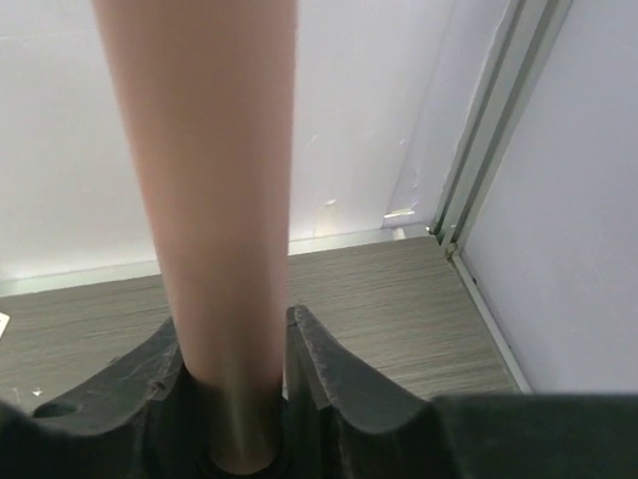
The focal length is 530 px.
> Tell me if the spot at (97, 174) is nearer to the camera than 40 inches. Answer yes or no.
Yes.
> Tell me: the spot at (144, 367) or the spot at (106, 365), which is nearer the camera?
spot at (144, 367)
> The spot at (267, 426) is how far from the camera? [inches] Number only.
4.3
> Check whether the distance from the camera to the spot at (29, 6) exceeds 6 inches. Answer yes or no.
Yes.
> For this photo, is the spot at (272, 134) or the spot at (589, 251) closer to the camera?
spot at (272, 134)
